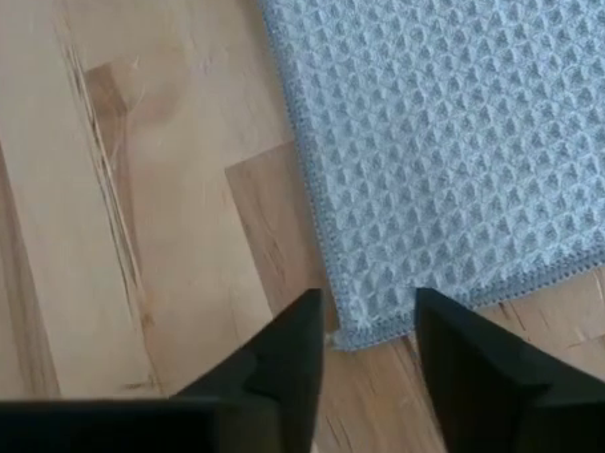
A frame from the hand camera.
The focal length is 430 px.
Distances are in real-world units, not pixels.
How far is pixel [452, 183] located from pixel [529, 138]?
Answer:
1.2 inches.
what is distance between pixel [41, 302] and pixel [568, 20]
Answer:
8.8 inches.
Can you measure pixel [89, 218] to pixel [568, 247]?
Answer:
7.0 inches.
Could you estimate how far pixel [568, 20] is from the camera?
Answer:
5.7 inches.
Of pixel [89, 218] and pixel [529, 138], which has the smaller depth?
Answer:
Pixel [529, 138].
